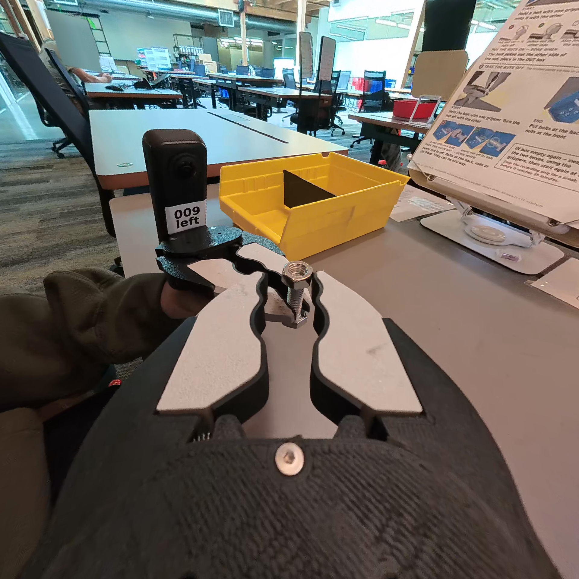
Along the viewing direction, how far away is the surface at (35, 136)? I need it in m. 3.731 meters
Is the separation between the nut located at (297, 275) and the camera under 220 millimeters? yes
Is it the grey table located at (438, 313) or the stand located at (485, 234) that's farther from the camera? the stand
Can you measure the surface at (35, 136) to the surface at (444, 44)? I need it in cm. 541.0 centimeters
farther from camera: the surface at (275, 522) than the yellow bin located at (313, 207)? no
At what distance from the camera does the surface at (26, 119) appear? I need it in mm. 3999 millimeters
